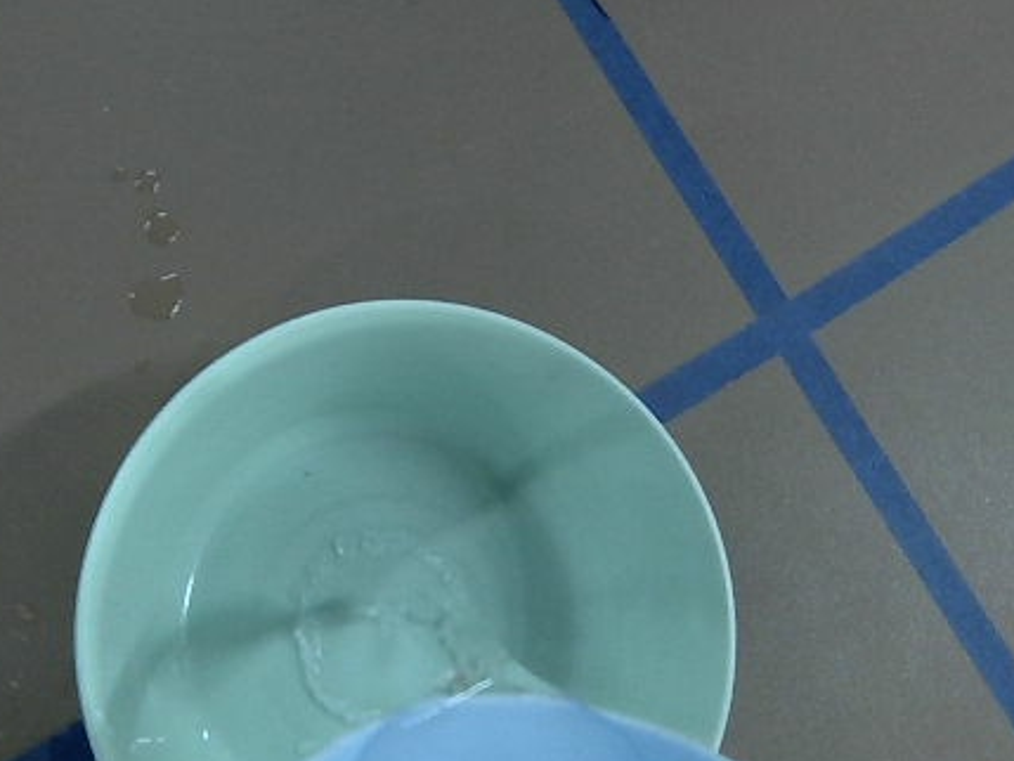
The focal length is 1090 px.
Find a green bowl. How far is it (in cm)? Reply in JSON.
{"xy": [400, 504], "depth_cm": 23.6}
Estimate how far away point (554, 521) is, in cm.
23.4
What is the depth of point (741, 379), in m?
0.264
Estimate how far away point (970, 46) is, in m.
0.293
